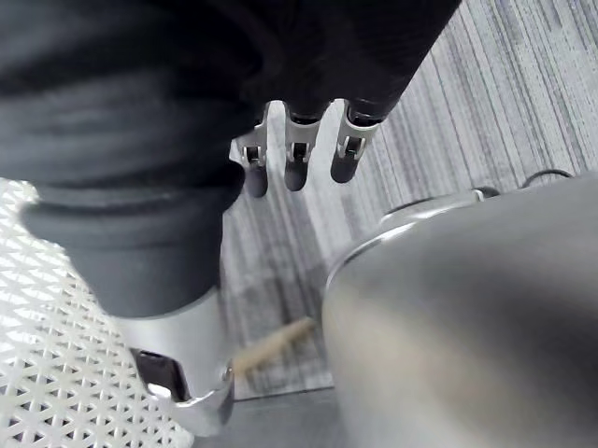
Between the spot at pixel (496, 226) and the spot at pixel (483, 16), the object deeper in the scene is the spot at pixel (483, 16).
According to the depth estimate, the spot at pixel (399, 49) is 7 cm from the camera.
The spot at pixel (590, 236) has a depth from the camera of 11 cm.
